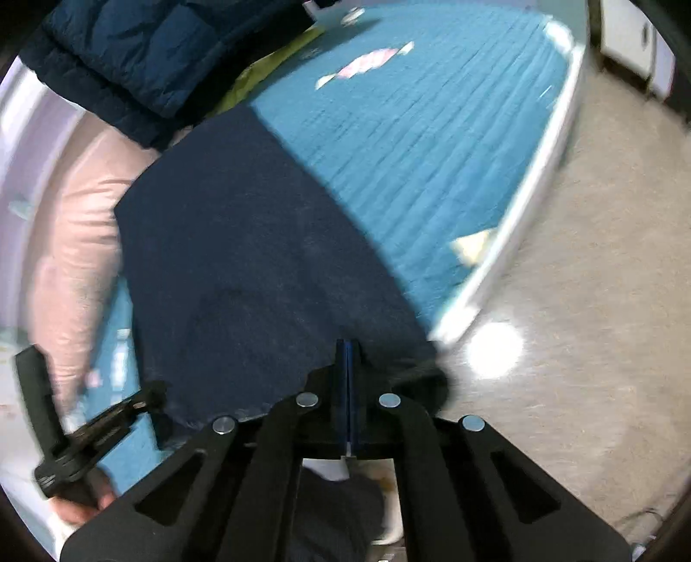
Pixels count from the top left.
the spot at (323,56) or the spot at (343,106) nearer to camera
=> spot at (343,106)
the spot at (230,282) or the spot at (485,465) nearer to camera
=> spot at (485,465)
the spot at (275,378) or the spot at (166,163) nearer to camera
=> spot at (275,378)
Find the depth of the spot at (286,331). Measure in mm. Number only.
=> 157
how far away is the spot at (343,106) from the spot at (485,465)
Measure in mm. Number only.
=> 334
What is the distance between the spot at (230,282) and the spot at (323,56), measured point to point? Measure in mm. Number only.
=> 440
